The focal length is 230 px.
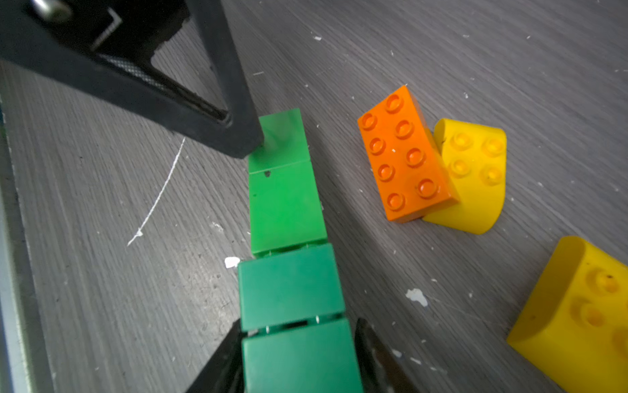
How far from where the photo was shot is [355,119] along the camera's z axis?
161 mm

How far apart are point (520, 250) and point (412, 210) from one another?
0.068 metres

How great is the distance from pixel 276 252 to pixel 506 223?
130 mm

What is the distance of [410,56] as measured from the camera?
0.579 ft

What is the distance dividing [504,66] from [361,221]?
0.489ft

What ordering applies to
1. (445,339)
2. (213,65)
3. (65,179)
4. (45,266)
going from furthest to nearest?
1. (65,179)
2. (45,266)
3. (445,339)
4. (213,65)

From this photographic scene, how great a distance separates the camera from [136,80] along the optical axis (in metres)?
0.070

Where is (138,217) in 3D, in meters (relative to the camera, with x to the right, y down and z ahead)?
(-0.120, 0.013, 0.148)

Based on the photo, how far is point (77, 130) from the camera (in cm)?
17.8

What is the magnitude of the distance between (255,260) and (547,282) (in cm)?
13.9

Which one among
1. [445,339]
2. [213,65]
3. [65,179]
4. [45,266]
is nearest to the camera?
[213,65]

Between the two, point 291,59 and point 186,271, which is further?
point 291,59

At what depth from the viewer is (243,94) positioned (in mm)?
85

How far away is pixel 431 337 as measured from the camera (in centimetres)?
11.6

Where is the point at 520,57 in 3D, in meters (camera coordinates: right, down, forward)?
(0.147, -0.092, 0.169)

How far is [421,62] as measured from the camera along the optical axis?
17.4 cm

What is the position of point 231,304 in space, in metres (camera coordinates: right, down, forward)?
(-0.047, 0.057, 0.127)

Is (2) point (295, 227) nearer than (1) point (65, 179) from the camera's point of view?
Yes

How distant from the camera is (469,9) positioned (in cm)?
18.7

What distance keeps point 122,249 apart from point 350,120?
17.3cm

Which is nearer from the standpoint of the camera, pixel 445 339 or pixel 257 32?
pixel 445 339

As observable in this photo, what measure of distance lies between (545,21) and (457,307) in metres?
0.208

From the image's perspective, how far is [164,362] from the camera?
0.391 feet
